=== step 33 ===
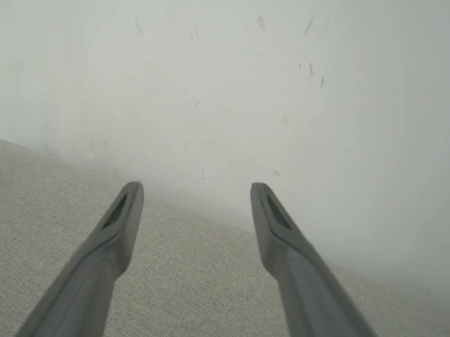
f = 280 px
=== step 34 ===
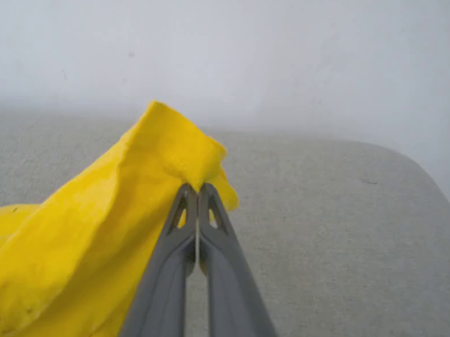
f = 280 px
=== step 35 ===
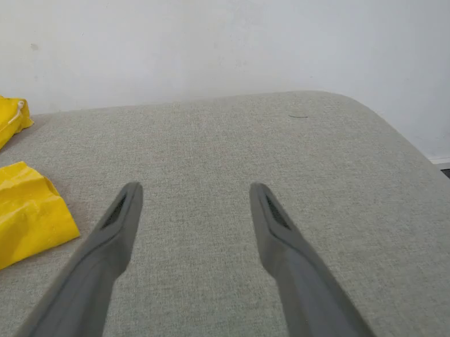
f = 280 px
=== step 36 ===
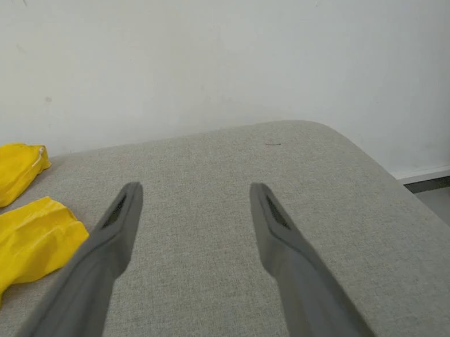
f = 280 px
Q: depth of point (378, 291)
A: 0.220 m
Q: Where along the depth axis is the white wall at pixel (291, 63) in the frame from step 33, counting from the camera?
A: 0.379 m
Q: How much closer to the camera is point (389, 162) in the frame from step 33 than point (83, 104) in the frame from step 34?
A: 0.107 m
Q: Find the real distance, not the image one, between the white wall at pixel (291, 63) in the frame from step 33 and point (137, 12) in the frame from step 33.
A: 0.256 m
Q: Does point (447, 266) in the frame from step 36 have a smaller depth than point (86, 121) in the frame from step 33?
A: yes
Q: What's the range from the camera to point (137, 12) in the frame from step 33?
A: 0.425 m
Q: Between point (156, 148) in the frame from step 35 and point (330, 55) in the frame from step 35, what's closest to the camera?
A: point (156, 148) in the frame from step 35
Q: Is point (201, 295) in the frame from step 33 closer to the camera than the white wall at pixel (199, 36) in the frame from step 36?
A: yes
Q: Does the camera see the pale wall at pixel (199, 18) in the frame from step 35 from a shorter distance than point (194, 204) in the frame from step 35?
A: no
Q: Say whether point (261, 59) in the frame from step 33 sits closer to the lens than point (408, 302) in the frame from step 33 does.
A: no
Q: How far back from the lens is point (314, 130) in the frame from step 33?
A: 0.406 m
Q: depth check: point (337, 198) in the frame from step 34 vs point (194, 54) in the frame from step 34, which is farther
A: point (194, 54) in the frame from step 34
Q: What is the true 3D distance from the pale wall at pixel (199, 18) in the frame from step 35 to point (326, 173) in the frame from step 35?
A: 0.284 m
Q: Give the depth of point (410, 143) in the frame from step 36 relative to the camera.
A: 0.682 m
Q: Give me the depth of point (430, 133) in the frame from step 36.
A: 0.678 m
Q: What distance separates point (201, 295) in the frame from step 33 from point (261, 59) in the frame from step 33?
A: 0.304 m
